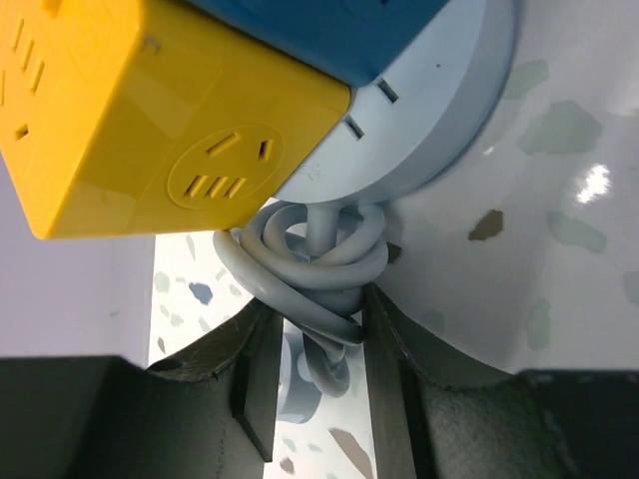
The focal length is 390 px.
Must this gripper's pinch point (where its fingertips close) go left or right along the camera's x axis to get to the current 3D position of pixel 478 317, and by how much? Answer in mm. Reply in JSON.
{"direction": "right", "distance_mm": 51}

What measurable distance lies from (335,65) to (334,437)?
0.516 ft

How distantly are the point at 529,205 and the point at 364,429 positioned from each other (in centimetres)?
11.3

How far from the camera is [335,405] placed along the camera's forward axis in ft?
0.570

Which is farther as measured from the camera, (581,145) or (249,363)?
(581,145)

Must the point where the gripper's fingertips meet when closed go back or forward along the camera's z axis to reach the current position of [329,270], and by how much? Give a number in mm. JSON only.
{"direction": "back", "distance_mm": 30}

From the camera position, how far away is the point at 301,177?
0.390ft

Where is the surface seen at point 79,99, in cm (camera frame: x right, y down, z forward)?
(-4.2, -2.5, 6.6)

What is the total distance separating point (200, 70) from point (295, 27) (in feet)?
0.062

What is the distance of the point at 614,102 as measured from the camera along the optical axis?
9.8 centimetres

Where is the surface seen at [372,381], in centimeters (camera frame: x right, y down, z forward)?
(1.4, 4.3, 12.3)

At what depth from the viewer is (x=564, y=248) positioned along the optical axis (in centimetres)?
11.0

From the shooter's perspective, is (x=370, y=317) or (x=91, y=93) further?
(x=370, y=317)

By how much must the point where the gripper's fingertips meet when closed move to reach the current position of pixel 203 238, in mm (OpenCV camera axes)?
(-66, -22, 63)

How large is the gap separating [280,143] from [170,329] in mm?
193

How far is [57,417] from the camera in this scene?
0.101 ft

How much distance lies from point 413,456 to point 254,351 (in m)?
0.038

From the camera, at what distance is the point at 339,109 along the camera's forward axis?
0.329 feet

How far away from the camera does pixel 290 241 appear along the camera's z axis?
0.458ft

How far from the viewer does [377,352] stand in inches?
4.45

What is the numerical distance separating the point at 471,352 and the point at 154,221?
10.6 centimetres

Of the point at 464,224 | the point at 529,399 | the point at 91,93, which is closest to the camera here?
the point at 529,399

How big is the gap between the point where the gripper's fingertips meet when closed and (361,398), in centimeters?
5.1

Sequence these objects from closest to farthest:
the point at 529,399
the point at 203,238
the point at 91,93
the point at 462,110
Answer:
the point at 529,399, the point at 91,93, the point at 462,110, the point at 203,238

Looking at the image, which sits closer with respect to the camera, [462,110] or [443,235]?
[462,110]

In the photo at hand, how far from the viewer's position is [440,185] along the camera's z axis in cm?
12.9

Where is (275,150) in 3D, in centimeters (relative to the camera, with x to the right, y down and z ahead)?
(-1.3, -2.4, 10.0)
